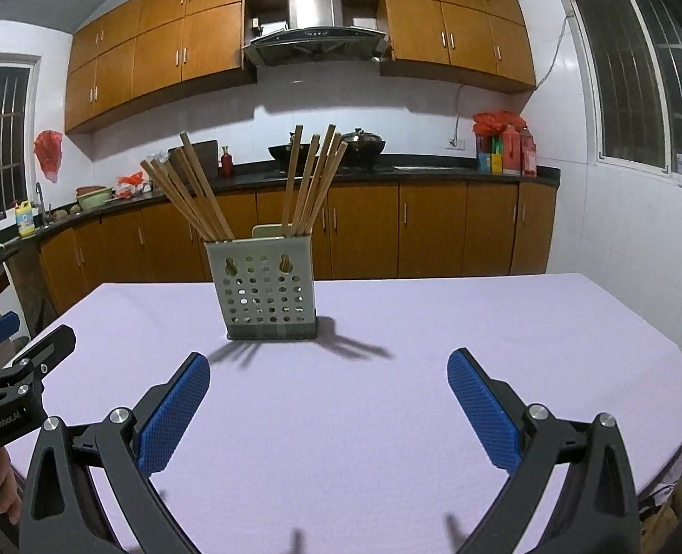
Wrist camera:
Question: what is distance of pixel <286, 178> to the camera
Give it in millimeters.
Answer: Approximately 1469 mm.

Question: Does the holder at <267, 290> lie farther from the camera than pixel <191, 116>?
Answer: no

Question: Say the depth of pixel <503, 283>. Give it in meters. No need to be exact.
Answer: Somewhere near 0.52 m.

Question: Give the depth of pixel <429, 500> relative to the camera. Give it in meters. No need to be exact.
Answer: It's roughly 0.17 m from the lens.

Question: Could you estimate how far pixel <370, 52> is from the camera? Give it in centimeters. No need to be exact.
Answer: It's 149 cm away.

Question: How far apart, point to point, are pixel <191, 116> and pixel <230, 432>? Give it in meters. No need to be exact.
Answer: The distance is about 2.25 m.

